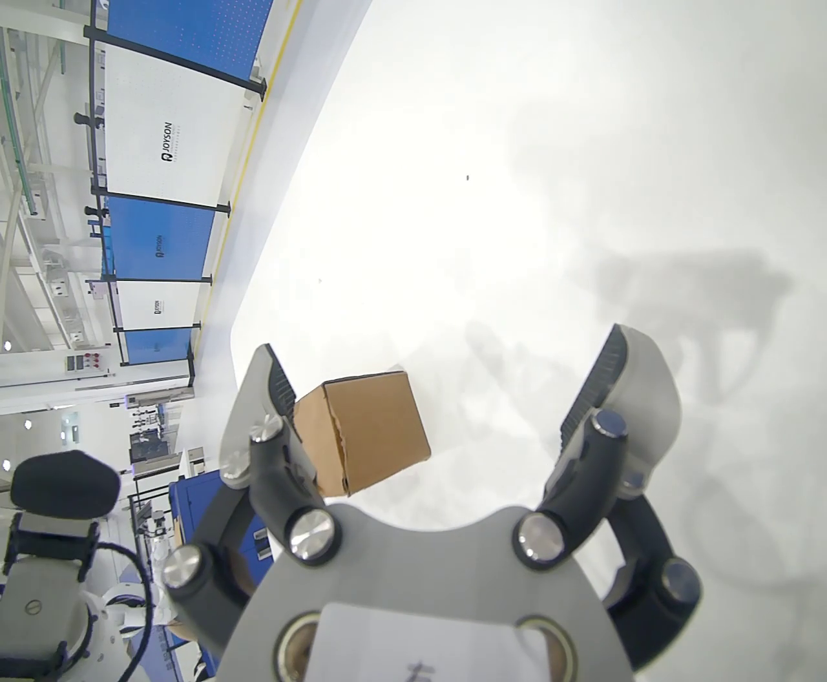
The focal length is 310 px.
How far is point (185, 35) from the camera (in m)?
2.028
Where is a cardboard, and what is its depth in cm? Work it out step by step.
Pixel: (360, 429)
Edges: (343, 378), (378, 481)
Apparent size = √((378 − 343)² + (481 − 378)²) = 109 px
Physical size ≈ 8.2 cm
Depth = focal length × physical size ÷ apparent size = 310 × 8.2 ÷ 109 = 23.3 cm
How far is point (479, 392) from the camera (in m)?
0.232
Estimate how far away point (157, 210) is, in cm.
312.9
